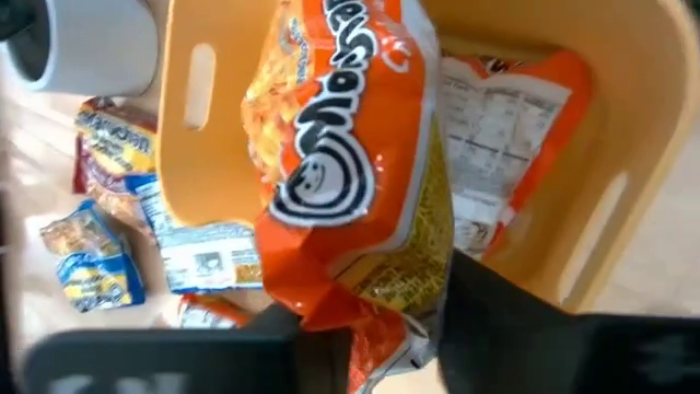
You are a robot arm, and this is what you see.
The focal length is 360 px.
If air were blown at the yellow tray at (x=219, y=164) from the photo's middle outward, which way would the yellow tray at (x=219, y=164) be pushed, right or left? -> left
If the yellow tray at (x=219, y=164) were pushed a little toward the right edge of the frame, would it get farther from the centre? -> no
